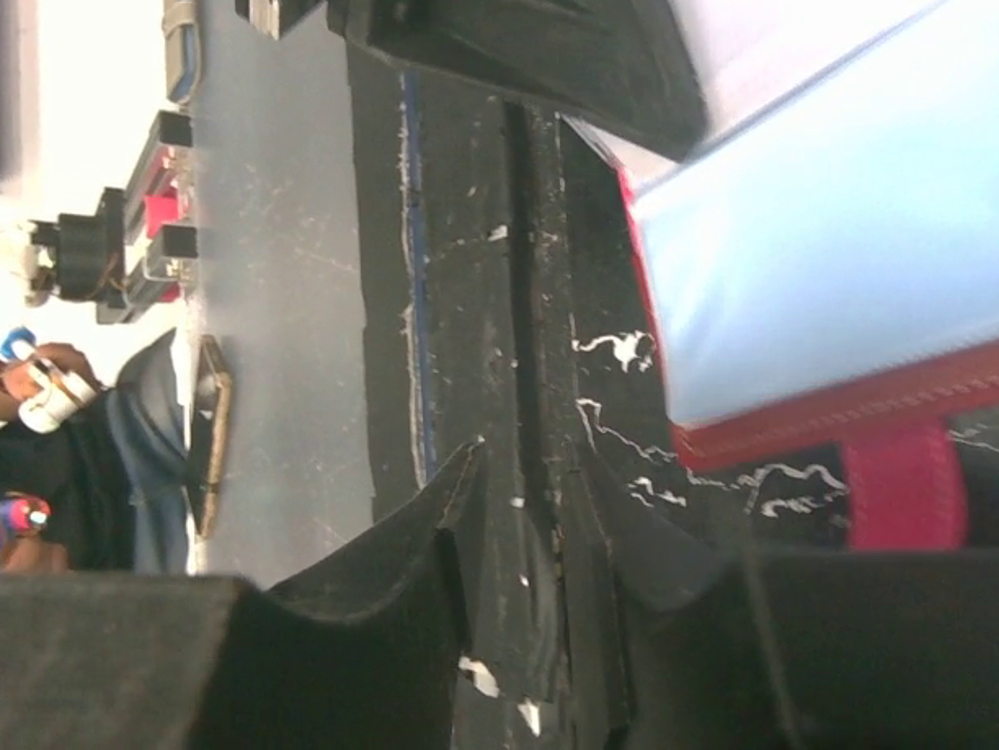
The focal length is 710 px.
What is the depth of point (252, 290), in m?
0.51
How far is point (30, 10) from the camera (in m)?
1.89
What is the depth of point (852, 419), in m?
0.14
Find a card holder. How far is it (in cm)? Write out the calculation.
Pixel: (918, 260)
Edge pixels: (870, 44), (954, 412)
Apparent span = sqrt((954 - 870)^2 + (412 - 44)^2) = 377 px
True span: about 7.2 cm
Depth = focal length * true span / apparent span = 710 * 7.2 / 377 = 13.6 cm
